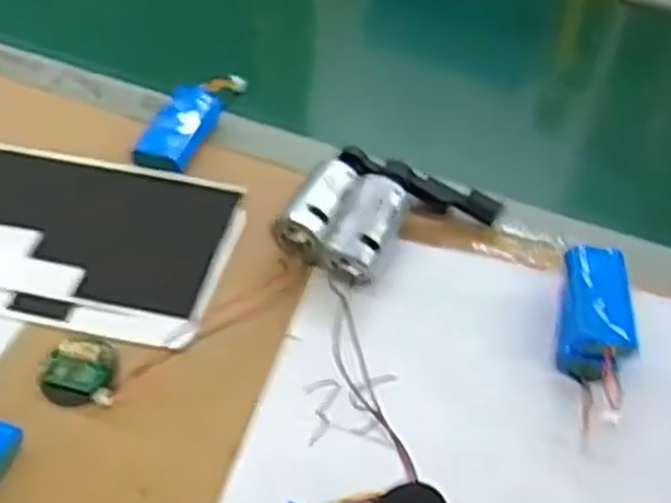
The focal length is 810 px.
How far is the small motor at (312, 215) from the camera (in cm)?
49.7
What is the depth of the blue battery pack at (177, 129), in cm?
54.8
